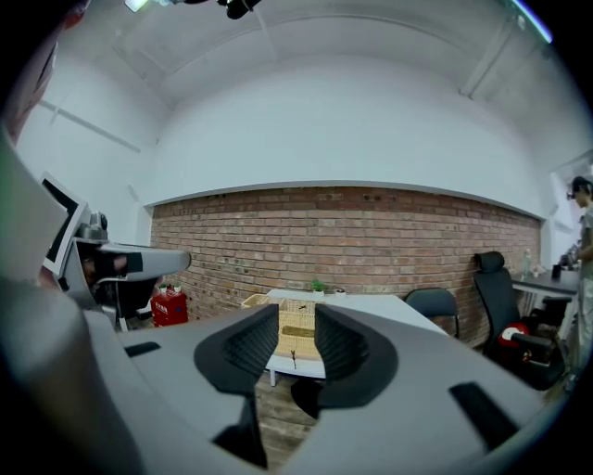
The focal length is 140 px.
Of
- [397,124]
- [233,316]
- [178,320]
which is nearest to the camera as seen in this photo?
[233,316]

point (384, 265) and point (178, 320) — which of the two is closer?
point (384, 265)

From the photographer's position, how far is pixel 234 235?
98.5 centimetres

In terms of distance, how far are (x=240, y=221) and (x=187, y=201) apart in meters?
0.682

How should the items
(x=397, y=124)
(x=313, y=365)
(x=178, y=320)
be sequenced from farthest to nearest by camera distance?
1. (x=178, y=320)
2. (x=397, y=124)
3. (x=313, y=365)

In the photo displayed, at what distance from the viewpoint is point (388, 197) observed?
0.793m

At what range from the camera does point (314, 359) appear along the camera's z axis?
0.285 m

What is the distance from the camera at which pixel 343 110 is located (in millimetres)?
748

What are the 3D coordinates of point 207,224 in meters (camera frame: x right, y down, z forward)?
(-0.740, -0.099, 1.050)

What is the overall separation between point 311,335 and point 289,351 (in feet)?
0.290

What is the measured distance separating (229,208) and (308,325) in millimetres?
975

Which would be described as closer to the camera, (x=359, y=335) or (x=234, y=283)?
(x=359, y=335)

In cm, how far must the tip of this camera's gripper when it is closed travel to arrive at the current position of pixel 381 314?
64.8

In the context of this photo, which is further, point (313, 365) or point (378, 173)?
point (378, 173)

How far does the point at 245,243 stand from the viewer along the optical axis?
963mm

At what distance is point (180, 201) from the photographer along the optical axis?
115.2 centimetres

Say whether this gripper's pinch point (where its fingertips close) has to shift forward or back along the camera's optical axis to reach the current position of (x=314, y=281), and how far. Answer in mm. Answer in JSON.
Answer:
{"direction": "forward", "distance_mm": 674}

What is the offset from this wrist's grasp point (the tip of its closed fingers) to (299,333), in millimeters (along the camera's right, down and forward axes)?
(18, 235, 257)

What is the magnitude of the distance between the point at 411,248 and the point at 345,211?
50.1 cm

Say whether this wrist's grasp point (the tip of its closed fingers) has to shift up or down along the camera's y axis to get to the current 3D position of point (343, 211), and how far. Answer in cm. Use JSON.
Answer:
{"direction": "up", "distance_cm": 21.0}

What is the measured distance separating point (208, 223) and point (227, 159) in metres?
0.535

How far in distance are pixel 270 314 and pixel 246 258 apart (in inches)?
36.44

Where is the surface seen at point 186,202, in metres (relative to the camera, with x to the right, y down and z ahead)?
(-1.050, -0.320, 1.127)

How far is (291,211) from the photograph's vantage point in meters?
0.913

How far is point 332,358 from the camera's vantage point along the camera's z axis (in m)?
0.079

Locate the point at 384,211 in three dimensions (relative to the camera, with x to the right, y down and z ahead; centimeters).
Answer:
(56.0, -15.8, 79.5)

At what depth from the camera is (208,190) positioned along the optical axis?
906mm
